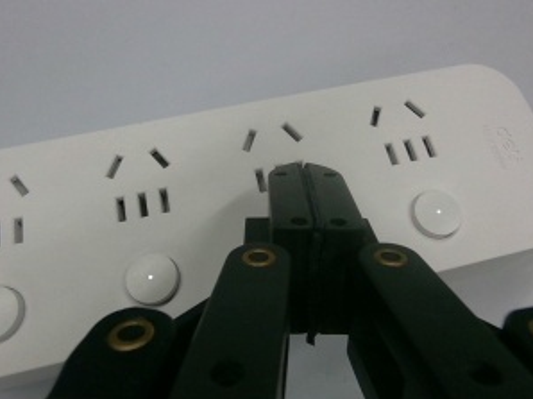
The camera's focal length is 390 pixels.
Need depth of the power strip at x=68, y=228 from the camera. No need to be exact. Spell it out. -> One hundred twelve millimetres
Edge to edge, how wide is the button at x=437, y=219? No need to be exact. Spell it out. -> Fifteen millimetres
